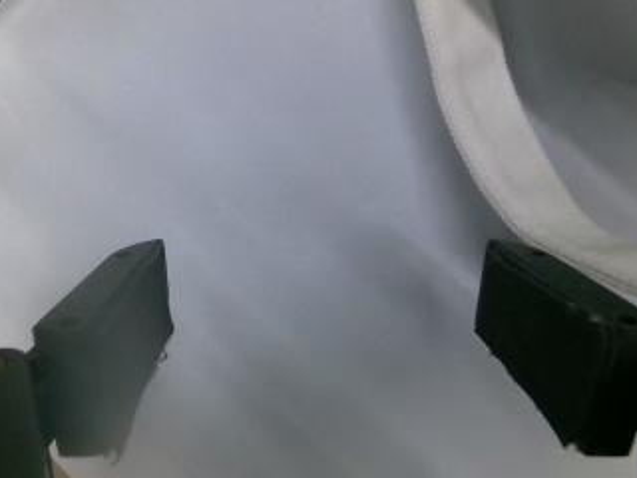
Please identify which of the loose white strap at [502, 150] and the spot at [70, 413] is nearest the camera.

the spot at [70, 413]

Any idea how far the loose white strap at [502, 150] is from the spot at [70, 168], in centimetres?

14 centimetres

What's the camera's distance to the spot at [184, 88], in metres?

0.14 metres

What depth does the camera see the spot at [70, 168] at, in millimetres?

144 millimetres

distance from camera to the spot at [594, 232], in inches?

5 inches

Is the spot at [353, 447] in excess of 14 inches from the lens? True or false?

false

